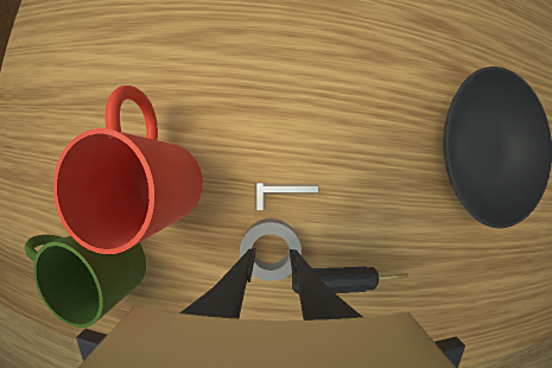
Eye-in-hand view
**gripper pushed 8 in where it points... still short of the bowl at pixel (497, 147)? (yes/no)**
no

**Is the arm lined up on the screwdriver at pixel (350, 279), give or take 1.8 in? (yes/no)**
no

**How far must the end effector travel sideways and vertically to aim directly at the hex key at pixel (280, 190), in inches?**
right 0.2, up 1.0

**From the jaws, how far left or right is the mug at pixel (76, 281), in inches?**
left 7.2

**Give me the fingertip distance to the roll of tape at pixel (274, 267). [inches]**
3.4

